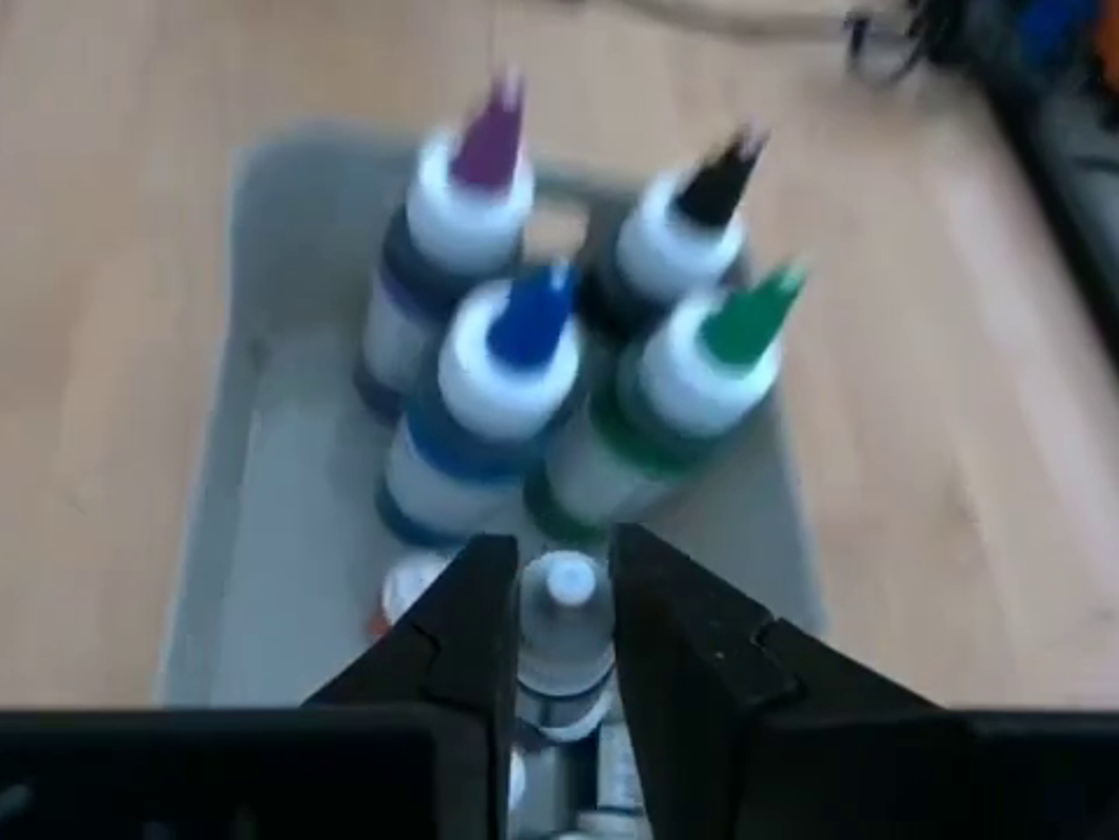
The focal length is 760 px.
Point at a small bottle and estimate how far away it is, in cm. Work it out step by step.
Position in the image: (658, 418)
Edge pixels: (624, 357), (718, 443)
Size in the image = sqrt((718 - 624)^2 + (443 - 357)^2) = 127 px
Actual size ≈ 3.0 cm
Distance from the camera = focal length * actual size / size in the image = 760 * 3.0 / 127 = 18.0 cm
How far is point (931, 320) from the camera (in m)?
0.34
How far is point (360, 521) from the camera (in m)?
0.23
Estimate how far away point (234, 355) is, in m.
0.20
